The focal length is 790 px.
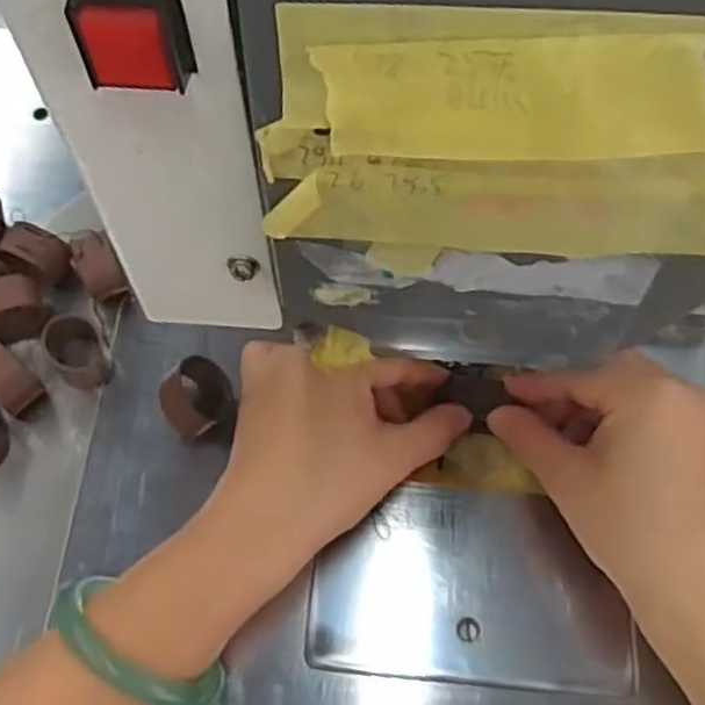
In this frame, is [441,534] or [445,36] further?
[441,534]

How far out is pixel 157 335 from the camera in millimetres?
367

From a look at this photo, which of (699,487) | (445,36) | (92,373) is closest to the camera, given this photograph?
(445,36)

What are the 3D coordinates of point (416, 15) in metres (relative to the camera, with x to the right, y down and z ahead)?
(0.011, -0.057, 0.135)

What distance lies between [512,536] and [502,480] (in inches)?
0.95

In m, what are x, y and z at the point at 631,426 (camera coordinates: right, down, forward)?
(0.100, 0.027, 0.283)

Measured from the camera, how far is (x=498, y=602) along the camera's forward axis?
32.2 cm

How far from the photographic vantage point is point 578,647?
0.313m

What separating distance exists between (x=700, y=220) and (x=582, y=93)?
1.76 inches

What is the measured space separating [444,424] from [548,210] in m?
0.168

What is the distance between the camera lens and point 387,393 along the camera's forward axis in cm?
33.3

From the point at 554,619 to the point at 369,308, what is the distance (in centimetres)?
17.9

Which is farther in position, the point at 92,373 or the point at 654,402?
the point at 92,373

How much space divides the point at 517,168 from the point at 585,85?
2.1cm

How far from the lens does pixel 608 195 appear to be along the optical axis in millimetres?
164

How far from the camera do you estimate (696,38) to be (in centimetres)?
13.4

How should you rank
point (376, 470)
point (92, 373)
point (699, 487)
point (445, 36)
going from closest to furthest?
point (445, 36)
point (699, 487)
point (376, 470)
point (92, 373)

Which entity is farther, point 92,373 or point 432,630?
point 92,373

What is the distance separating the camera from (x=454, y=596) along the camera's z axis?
32.3cm

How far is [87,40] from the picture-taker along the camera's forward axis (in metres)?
0.141

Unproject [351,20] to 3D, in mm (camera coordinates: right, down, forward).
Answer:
(0, -57, 137)

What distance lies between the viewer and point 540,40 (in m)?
0.137

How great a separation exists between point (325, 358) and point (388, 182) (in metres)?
0.124
